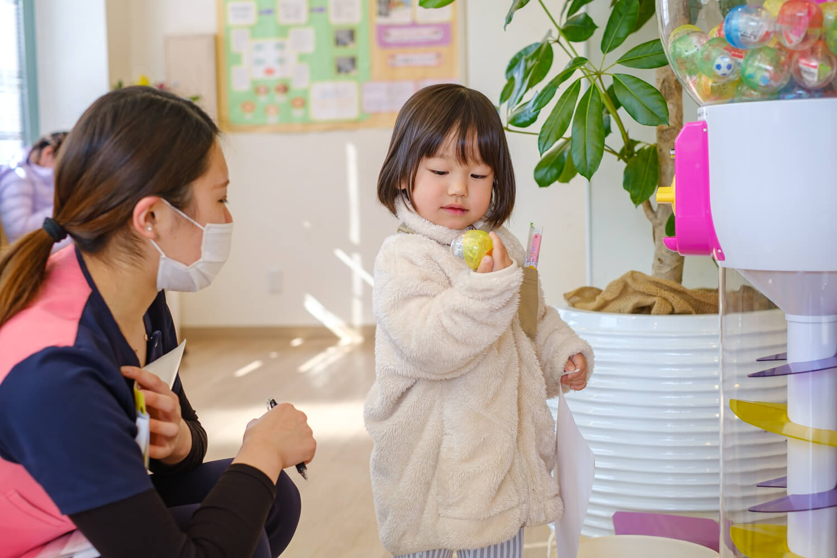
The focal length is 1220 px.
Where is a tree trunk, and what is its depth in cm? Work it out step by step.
Position in the image: (666, 175)
Endpoints: (663, 277), (668, 66)
Size in the image = sqrt((668 - 663)**2 + (277 - 66)**2) = 211 px
True size ~ 41.2 cm
Distance = focal length * true size / size in the image = 1220 * 41.2 / 211 = 238.2 cm
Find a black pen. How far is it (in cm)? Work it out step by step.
Position in the image: (299, 465)
Endpoints: (269, 398), (307, 479)
Size in the image = sqrt((307 - 269)**2 + (479 - 398)**2) = 89 px
True size ~ 11.2 cm
Distance = focal length * true size / size in the image = 1220 * 11.2 / 89 = 153.5 cm
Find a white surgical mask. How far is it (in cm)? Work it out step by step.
Position in the image: (203, 264)
Endpoints: (157, 289), (232, 224)
Size in the image = sqrt((232 - 157)**2 + (289 - 224)**2) = 99 px
True size ~ 12.2 cm
Distance = focal length * true size / size in the image = 1220 * 12.2 / 99 = 150.3 cm
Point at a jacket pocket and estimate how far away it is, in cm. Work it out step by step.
Position in the image: (476, 467)
Endpoints: (472, 408), (479, 519)
Size in the image = sqrt((479 - 472)**2 + (519 - 408)**2) = 111 px
True size ~ 14.7 cm
Distance = focal length * true size / size in the image = 1220 * 14.7 / 111 = 161.6 cm
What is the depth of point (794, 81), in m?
1.412
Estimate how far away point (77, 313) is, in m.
1.367
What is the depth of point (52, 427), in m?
1.268
